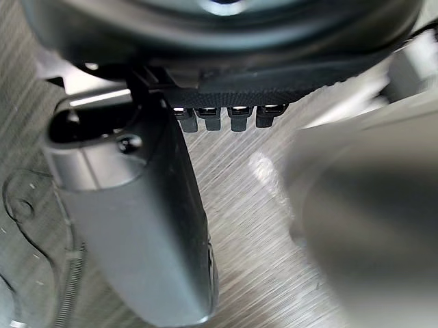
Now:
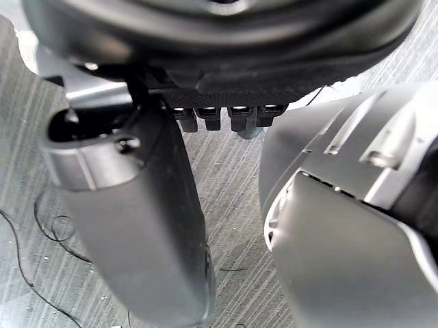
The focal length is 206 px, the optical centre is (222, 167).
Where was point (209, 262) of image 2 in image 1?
on the gripper
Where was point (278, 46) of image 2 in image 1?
on the gripper
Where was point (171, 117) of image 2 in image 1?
on the gripper
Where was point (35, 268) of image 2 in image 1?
out of view
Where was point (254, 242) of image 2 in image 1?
hidden
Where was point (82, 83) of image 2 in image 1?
moved
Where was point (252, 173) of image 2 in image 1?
hidden
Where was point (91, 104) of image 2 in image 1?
moved
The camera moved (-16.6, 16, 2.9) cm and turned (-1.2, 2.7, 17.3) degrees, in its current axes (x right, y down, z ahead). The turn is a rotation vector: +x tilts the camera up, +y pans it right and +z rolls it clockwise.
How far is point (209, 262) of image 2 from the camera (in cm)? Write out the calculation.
Match in image 1: it moves with the camera, so can't triangulate
Depth by eye ≈ 8.4 cm
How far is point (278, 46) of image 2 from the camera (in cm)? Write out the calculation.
Match in image 1: it moves with the camera, so can't triangulate
Depth by eye ≈ 4.3 cm
